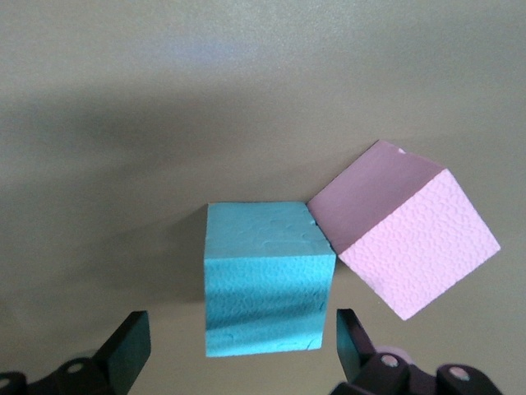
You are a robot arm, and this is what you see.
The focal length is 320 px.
Using column numbers that increase to the right, is the column of the light blue block at x=269, y=257 the smaller number compared with the pink cube at x=395, y=216?
(A) no (B) yes
=> (B)
Would taping a card over the right half of the image leave the pink cube at x=395, y=216 mostly uncovered?
(A) yes (B) no
=> (B)
